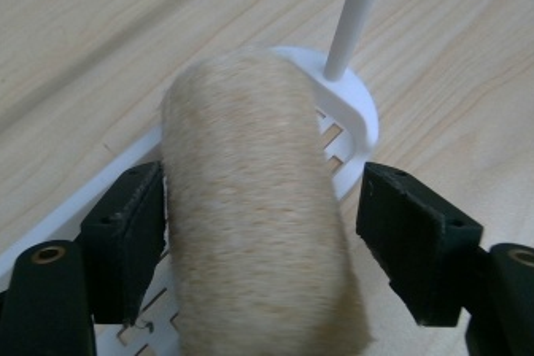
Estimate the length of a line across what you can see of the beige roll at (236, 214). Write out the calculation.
Physical size ≈ 3.9 cm
Edge pixels: (169, 226), (333, 197)
Apparent size = √((333 - 169)² + (226 - 197)²) = 167 px
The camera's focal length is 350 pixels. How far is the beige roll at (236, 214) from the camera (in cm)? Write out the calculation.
Distance from the camera = focal length × physical size / apparent size = 350 × 3.9 / 167 = 8.2 cm
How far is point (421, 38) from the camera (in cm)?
15.7
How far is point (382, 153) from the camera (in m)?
0.137
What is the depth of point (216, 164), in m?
0.089
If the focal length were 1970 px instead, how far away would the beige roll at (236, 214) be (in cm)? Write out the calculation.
Distance from the camera = focal length × physical size / apparent size = 1970 × 3.9 / 167 = 46.0 cm
